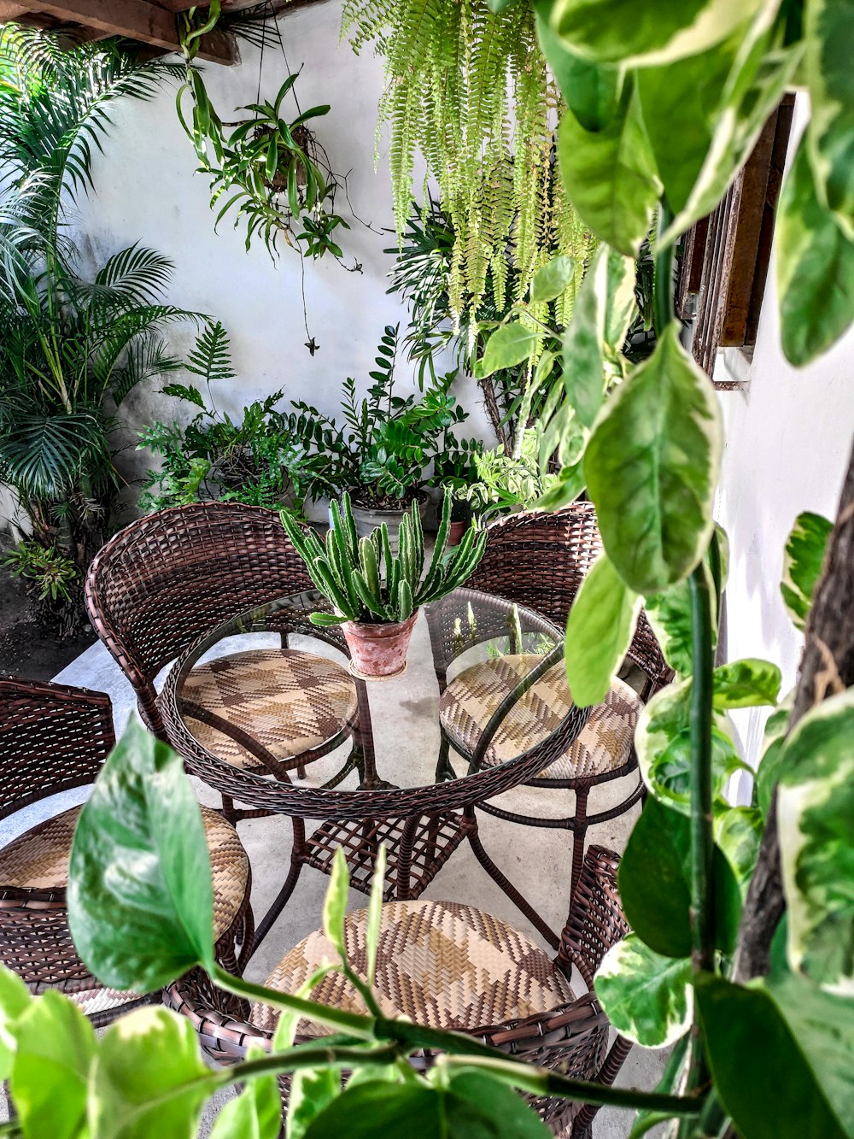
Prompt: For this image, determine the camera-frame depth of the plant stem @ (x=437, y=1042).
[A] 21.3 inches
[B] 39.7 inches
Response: [A] 21.3 inches

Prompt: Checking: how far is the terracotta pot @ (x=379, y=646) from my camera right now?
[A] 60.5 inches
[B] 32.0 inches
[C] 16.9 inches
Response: [A] 60.5 inches

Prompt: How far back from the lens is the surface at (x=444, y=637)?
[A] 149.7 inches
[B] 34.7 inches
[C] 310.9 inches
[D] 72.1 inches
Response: [D] 72.1 inches

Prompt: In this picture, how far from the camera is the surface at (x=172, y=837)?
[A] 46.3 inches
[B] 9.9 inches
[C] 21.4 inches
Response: [C] 21.4 inches

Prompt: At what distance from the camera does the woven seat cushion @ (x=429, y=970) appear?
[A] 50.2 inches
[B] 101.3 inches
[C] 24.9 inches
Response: [A] 50.2 inches

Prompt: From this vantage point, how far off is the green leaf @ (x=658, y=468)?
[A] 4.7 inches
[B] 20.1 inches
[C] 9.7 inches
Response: [B] 20.1 inches

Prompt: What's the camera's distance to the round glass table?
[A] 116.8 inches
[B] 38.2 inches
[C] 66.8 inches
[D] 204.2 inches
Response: [C] 66.8 inches

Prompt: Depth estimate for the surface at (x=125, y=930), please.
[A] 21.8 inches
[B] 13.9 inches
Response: [A] 21.8 inches

